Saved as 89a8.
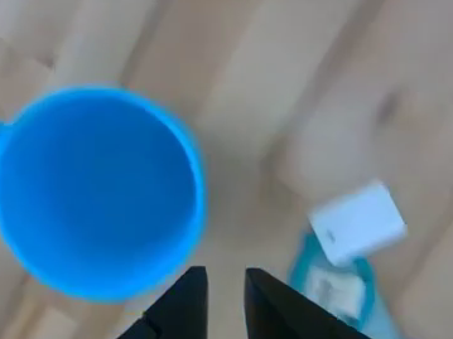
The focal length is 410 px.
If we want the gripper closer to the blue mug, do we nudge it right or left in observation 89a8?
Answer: left
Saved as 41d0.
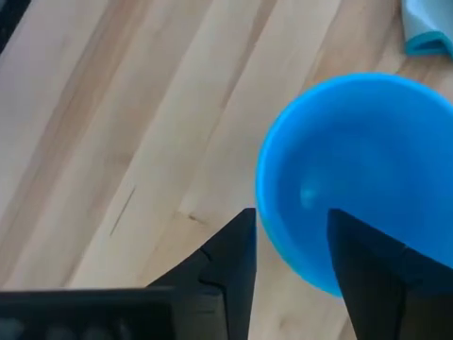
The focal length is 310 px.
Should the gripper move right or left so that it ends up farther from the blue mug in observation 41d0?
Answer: left
